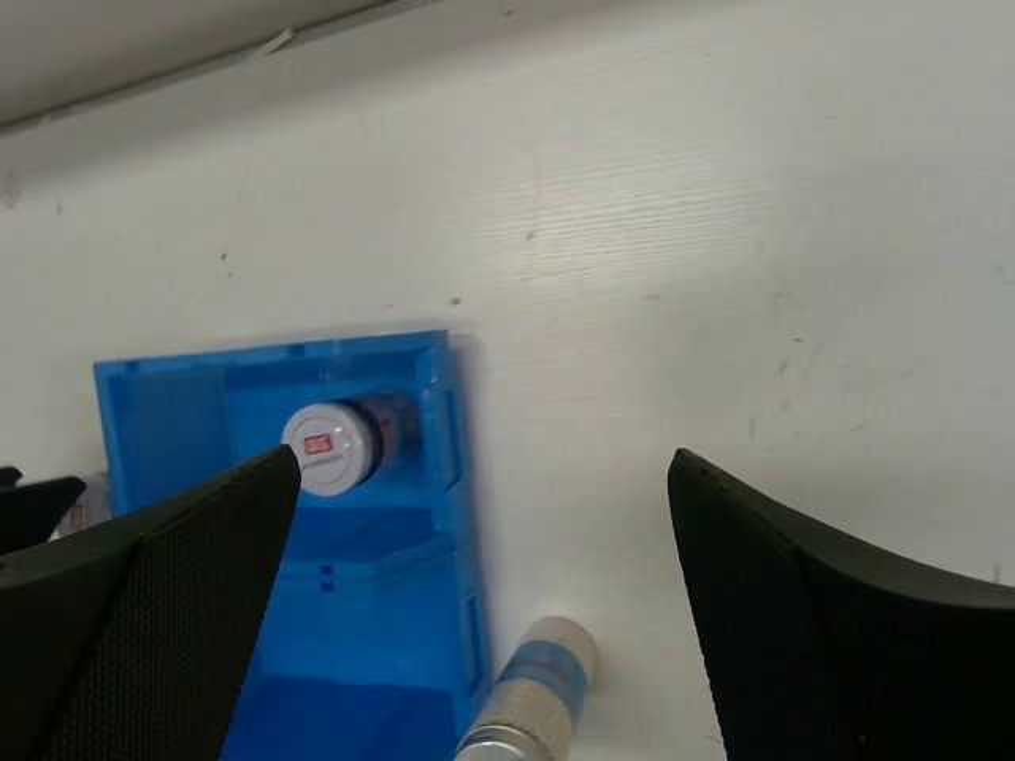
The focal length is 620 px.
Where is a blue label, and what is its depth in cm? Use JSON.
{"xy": [544, 661], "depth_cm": 41.4}
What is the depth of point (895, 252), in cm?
38.5
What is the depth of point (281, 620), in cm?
54.8
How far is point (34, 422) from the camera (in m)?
0.617
